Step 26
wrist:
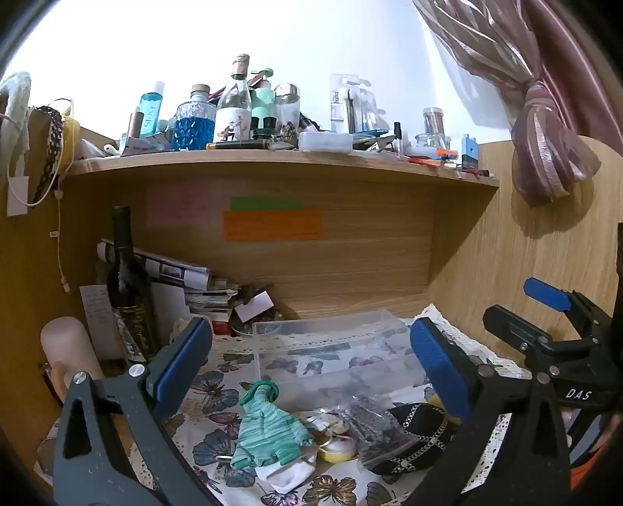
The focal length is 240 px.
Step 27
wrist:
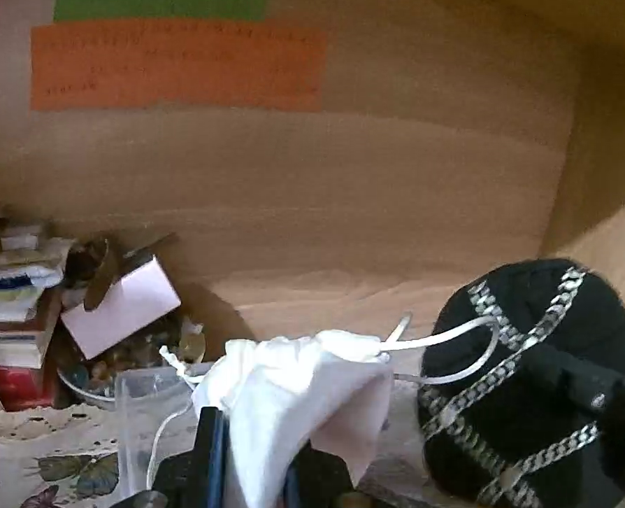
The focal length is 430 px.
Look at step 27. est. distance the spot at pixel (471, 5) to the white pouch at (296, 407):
0.379 meters.
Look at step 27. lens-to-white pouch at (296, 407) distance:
0.093 meters.
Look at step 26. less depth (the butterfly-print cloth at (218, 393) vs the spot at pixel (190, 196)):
The butterfly-print cloth at (218, 393).
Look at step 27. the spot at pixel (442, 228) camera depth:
0.421 meters.
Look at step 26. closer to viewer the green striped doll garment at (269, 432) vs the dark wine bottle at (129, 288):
The green striped doll garment.
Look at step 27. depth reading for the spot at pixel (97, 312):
0.233 meters.
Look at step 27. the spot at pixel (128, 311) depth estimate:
0.243 meters.
